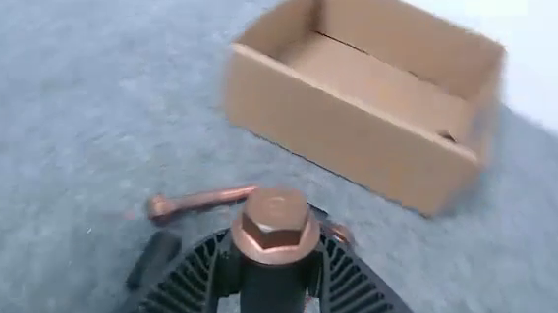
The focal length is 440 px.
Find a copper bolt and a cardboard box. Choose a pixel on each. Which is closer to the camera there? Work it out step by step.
Copper bolt: pixel (161, 208), depth ≈ 26.7 cm
Cardboard box: pixel (364, 83), depth ≈ 43.1 cm
Comparison: 26.7 < 43.1
Closer to the camera: copper bolt
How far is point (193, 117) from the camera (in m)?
0.345
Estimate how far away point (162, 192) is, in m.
0.291
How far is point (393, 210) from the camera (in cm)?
32.7
